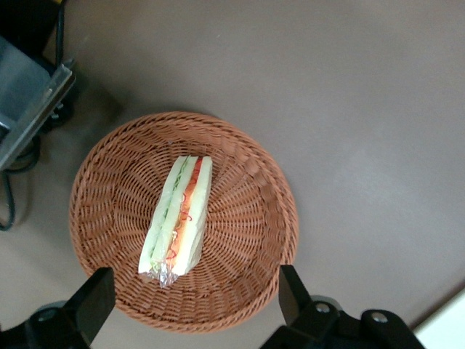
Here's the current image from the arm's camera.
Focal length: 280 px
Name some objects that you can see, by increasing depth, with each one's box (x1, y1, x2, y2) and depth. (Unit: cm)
- wrapped sandwich: [138, 156, 212, 287], 29.0 cm
- brown wicker basket: [70, 112, 299, 333], 38.8 cm

